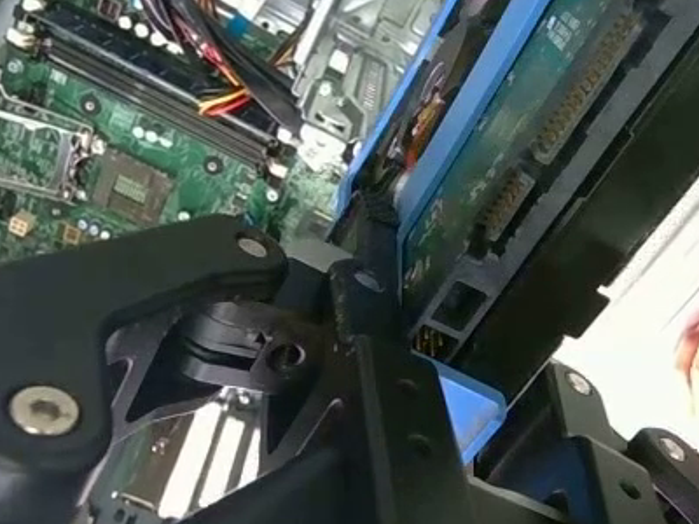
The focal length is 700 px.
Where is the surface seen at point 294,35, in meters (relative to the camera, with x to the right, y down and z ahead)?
(-0.025, -0.106, 0.334)

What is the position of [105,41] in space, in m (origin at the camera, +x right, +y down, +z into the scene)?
(-0.125, -0.114, 0.372)

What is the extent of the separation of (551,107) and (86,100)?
1.165ft

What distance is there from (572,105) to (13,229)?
0.409 metres

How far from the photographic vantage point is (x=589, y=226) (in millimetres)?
109

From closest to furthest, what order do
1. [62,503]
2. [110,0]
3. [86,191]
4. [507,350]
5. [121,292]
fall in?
[62,503] → [121,292] → [507,350] → [110,0] → [86,191]

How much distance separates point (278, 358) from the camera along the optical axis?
108 millimetres

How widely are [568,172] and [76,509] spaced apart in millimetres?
82

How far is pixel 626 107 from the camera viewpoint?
3.99 inches

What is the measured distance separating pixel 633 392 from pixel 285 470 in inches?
18.82

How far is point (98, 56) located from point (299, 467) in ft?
1.141

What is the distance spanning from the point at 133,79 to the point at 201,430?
23.3cm

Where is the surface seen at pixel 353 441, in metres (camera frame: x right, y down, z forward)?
(0.001, 0.021, 0.079)

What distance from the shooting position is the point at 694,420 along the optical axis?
460 mm

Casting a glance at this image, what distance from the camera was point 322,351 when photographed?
10.8 centimetres

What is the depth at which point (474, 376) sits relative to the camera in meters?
0.124

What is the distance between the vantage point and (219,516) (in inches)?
2.67

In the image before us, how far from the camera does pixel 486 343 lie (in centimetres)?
12.1

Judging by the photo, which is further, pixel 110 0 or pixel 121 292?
pixel 110 0

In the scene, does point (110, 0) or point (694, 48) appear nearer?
point (694, 48)

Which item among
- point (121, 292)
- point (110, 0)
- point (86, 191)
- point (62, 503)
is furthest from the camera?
point (86, 191)

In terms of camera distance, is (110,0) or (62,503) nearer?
(62,503)

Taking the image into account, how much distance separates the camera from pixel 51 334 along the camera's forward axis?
0.075 meters
